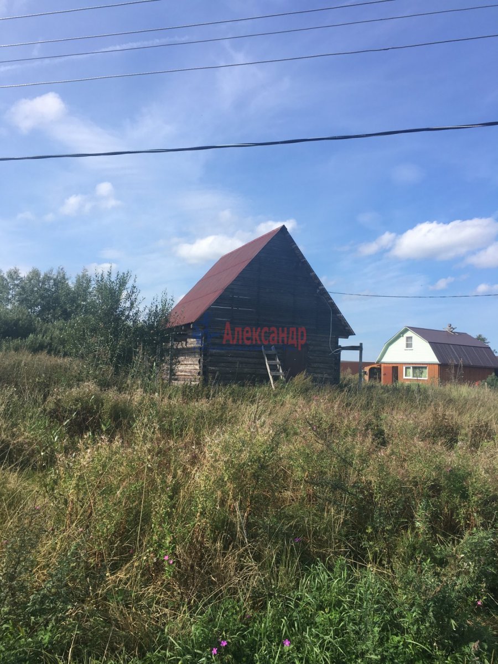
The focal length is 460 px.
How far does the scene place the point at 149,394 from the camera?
29.7 ft

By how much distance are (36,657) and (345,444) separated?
148 inches

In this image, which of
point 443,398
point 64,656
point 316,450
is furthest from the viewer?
point 443,398

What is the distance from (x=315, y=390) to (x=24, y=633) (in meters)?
10.1

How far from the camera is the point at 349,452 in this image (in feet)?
17.6

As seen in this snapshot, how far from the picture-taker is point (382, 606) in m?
3.17

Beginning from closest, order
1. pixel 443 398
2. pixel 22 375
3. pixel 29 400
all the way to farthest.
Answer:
pixel 29 400, pixel 22 375, pixel 443 398

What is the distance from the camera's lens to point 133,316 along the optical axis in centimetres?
1730

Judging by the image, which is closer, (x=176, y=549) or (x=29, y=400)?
(x=176, y=549)

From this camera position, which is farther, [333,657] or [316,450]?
[316,450]

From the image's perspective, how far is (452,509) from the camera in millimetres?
4734

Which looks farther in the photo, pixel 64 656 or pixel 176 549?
pixel 176 549

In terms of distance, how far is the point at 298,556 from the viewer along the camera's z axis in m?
3.84

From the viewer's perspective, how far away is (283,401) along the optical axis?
983cm

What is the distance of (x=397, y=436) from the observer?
22.4ft

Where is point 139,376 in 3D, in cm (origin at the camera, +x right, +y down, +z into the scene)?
(-262, 106, 1103)

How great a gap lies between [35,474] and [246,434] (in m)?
2.60

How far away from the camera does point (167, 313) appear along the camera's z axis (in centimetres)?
1798

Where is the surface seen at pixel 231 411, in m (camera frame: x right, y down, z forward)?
(-0.32, 1.41, 8.13)

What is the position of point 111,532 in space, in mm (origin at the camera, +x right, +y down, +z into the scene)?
(-1088, 1583, 3662)

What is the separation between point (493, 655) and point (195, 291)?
22439 millimetres

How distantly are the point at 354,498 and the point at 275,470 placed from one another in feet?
2.82

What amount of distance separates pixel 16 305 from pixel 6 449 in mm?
33185
